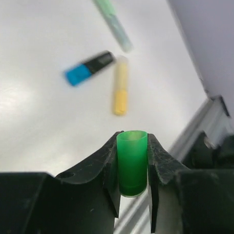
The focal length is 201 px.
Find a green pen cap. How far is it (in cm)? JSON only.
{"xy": [132, 164], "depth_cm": 10.2}
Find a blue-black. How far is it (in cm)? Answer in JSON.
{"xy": [89, 68], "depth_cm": 31.9}
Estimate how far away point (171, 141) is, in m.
0.467
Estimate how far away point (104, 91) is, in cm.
35.1
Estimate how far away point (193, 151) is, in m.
0.517
